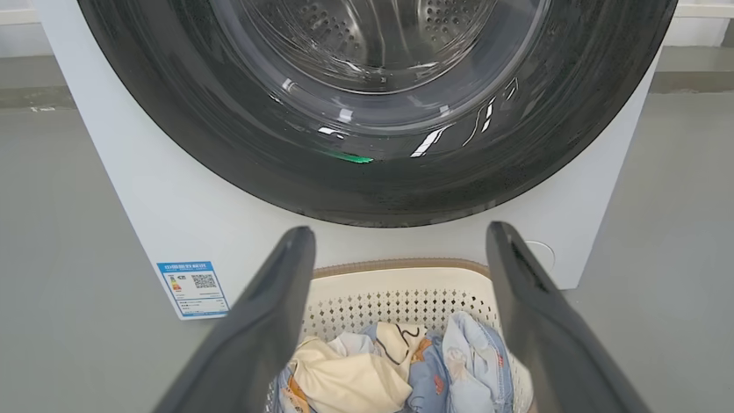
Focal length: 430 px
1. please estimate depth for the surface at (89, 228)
About 805 mm.
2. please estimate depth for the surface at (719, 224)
About 716 mm.
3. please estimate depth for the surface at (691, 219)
About 732 mm.
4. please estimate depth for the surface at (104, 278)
About 708 mm.
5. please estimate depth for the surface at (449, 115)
About 421 mm.
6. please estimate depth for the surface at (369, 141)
About 412 mm.
